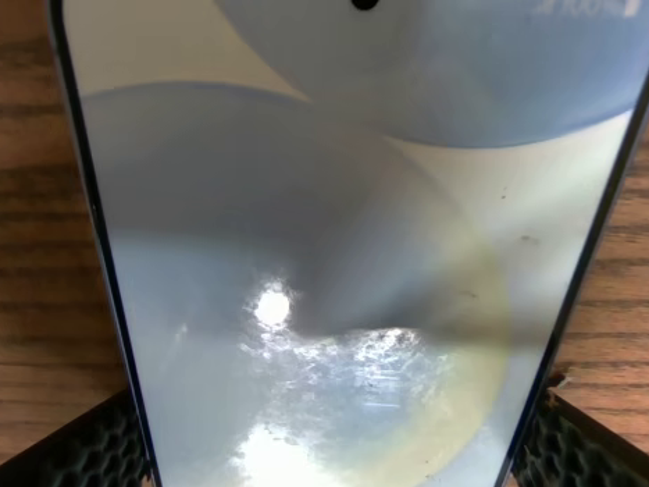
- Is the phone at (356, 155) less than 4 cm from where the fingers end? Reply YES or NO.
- NO.
